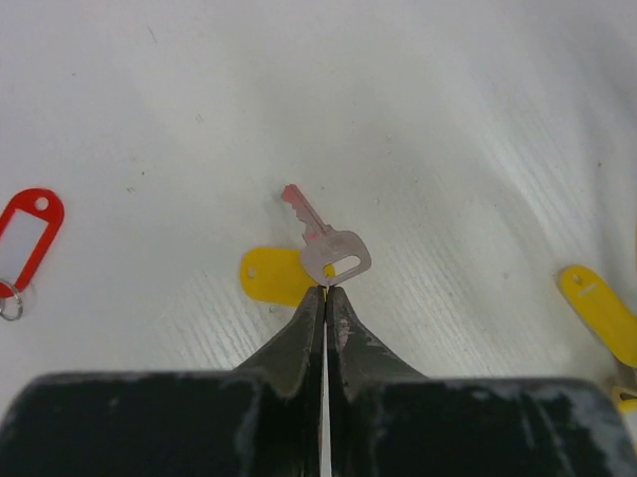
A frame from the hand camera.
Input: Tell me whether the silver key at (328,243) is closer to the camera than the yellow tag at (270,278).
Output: Yes.
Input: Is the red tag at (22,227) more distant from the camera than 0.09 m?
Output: Yes.
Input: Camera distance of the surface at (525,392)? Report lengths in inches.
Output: From the viewpoint of this photo, the surface at (525,392) is 1.3 in away.
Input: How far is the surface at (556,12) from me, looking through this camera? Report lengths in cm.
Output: Relative to the camera, the surface at (556,12) sits at a depth of 19.2 cm.
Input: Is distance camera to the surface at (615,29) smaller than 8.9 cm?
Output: No.
